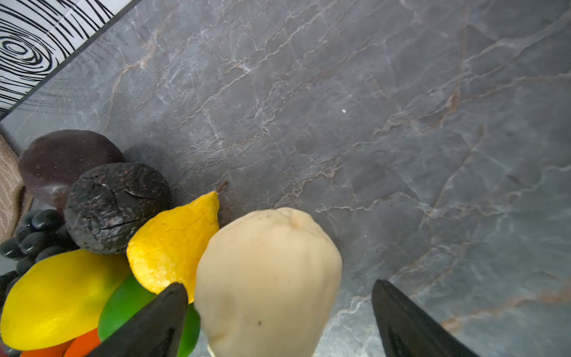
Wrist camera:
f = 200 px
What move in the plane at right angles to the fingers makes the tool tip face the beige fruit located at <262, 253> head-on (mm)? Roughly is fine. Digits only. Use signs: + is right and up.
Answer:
(-5, +30)
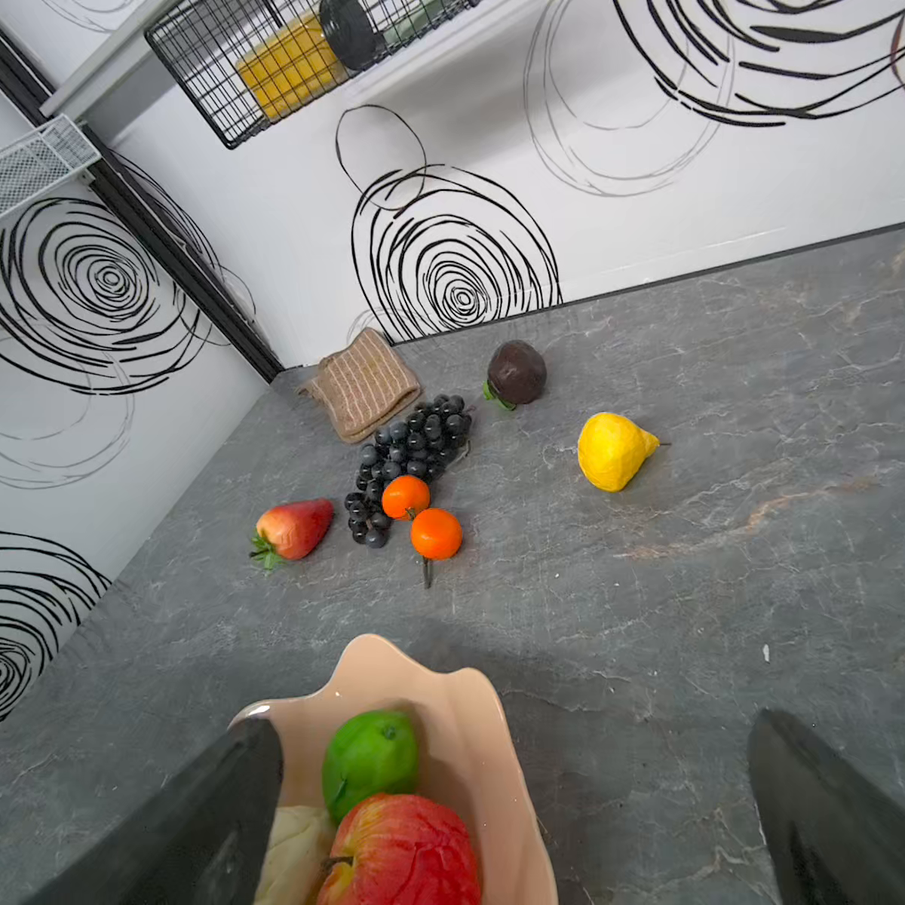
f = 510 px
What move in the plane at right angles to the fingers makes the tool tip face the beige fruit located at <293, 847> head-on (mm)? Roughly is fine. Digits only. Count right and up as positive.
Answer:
(-111, -202)
